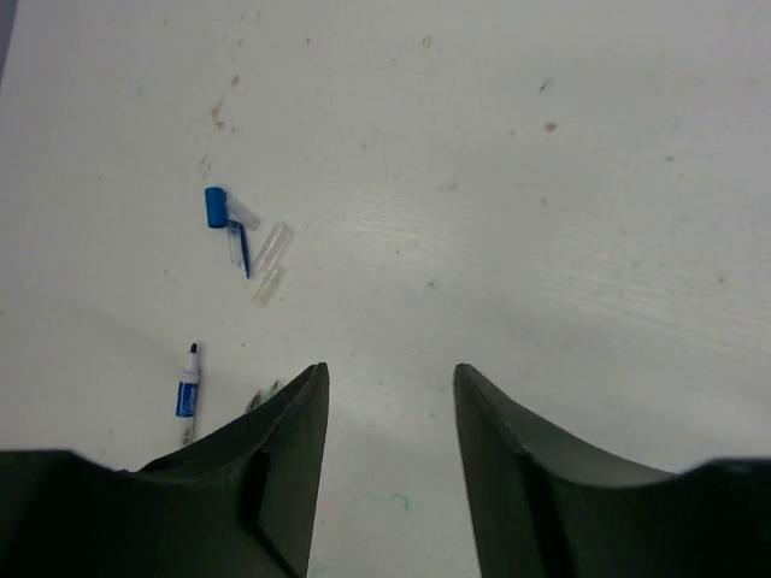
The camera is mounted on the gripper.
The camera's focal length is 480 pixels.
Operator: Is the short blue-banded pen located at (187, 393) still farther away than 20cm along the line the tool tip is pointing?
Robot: No.
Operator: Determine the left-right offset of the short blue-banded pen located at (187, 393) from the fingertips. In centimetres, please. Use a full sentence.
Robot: Measured left/right from the fingertips, the short blue-banded pen located at (187, 393) sits 16.4cm to the left.
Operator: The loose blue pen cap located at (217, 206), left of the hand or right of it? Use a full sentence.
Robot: The lateral correction needed for the loose blue pen cap located at (217, 206) is to the left.
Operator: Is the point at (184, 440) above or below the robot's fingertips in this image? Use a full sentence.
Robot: The point at (184, 440) appears below the robot's fingertips in the image.
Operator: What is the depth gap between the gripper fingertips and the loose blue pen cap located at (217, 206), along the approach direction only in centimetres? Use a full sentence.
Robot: The along-axis distance from the fingertips to the loose blue pen cap located at (217, 206) works out to 21.1cm.
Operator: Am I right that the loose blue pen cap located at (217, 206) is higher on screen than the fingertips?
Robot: Yes.
